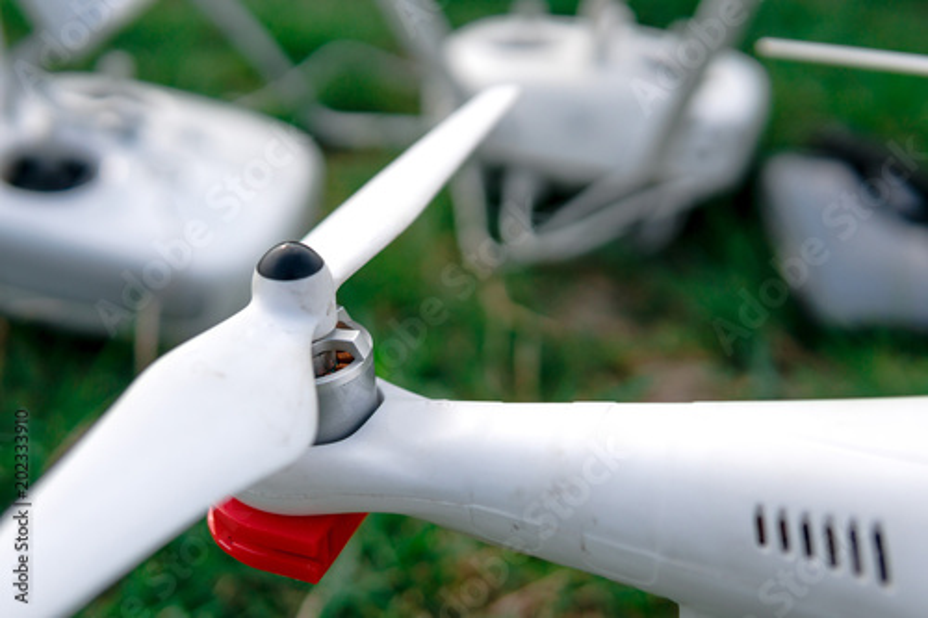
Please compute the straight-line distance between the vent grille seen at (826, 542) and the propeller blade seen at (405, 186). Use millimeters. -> Approx. 155 mm
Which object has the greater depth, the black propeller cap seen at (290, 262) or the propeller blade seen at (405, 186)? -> The propeller blade
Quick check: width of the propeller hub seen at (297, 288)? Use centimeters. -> Approx. 1.8 cm
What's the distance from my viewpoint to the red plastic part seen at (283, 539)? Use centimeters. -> Approx. 39.4 cm
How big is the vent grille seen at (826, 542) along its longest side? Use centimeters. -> Approx. 3.5 cm
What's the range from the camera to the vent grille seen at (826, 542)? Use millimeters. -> Approx. 371 mm
